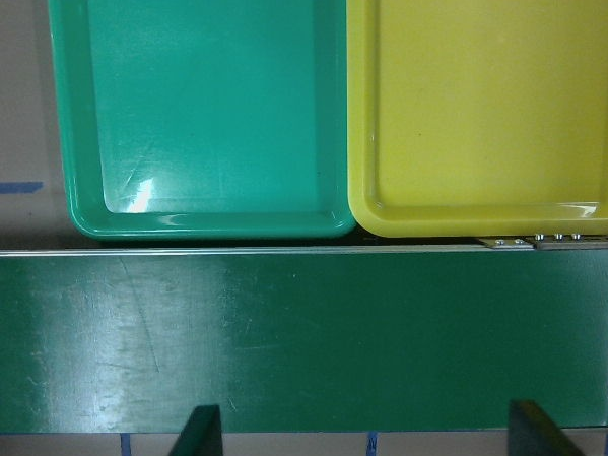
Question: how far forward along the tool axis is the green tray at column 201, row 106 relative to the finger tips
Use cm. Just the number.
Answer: 26.8

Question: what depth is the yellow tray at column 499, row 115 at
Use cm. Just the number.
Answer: 41.1

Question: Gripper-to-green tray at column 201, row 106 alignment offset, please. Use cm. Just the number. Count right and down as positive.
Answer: [-12.2, -14.8]

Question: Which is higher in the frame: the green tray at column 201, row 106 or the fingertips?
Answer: the green tray at column 201, row 106

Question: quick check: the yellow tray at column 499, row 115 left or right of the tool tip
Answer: right

